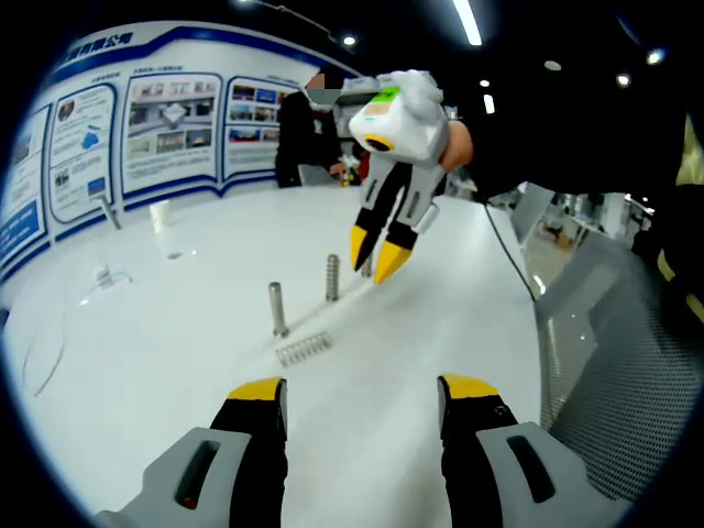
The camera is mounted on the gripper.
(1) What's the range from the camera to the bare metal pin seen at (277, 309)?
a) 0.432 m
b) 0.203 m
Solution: b)
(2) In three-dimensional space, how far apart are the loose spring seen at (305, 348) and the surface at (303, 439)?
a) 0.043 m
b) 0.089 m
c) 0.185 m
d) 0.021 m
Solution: b)
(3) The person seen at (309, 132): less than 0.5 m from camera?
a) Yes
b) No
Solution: b)
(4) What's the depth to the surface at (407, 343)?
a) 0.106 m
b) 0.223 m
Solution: b)
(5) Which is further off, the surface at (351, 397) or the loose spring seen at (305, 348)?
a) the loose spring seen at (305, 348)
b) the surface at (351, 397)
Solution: a)
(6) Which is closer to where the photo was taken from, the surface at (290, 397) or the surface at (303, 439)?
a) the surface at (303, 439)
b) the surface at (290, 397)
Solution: a)
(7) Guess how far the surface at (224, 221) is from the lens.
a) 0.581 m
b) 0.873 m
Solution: a)
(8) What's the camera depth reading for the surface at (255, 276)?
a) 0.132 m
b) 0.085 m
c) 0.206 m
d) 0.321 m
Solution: d)
